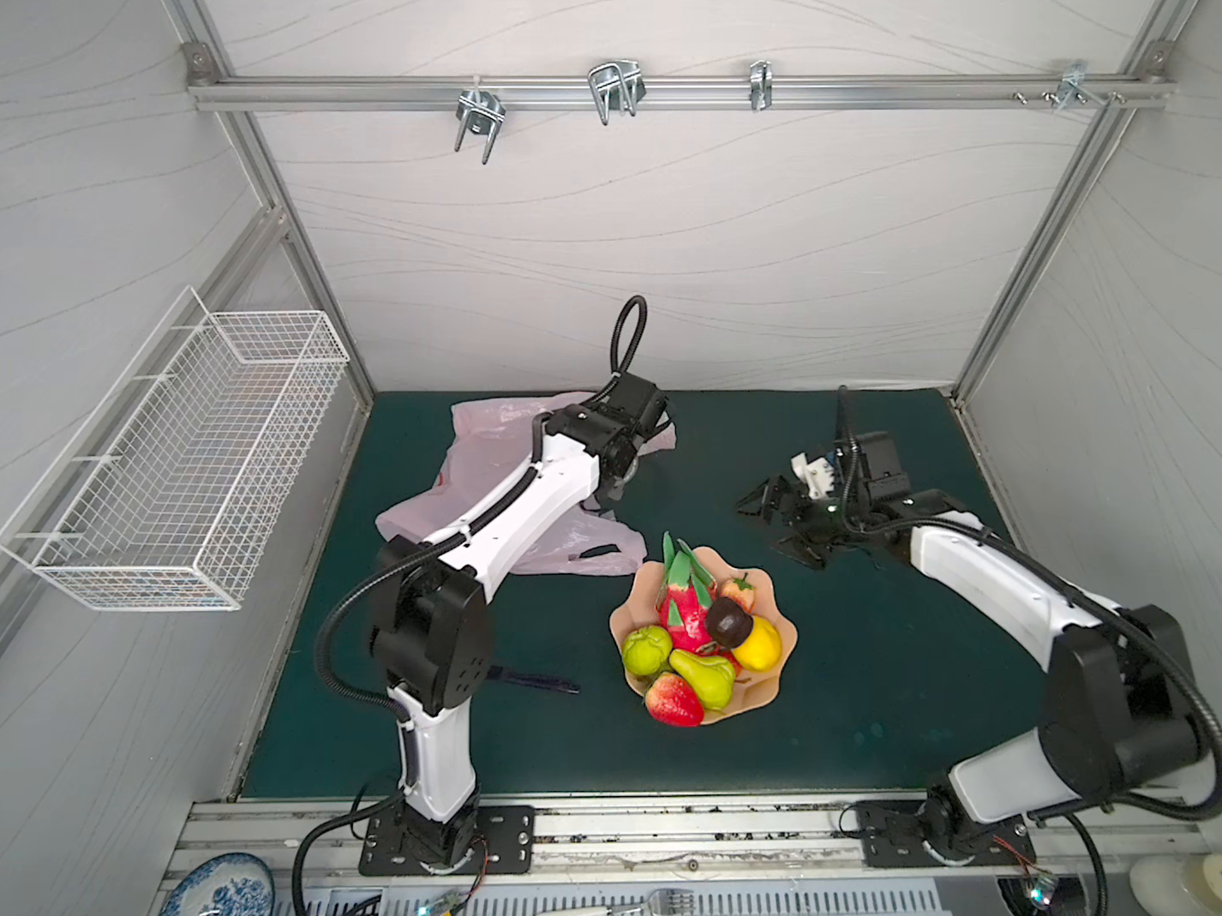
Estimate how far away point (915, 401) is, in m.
1.26
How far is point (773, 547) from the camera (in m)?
0.88
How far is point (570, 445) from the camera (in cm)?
61.0
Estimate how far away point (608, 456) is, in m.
0.63
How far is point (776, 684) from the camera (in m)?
0.82
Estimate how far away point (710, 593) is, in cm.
89.7
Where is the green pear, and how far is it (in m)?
(711, 679), 0.804 m
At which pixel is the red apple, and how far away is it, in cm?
(668, 696), 77.0 cm
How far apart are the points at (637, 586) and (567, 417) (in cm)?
36.4
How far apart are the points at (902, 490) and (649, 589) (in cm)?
38.9
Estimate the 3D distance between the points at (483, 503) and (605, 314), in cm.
65.2
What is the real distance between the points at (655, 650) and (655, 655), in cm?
0.6
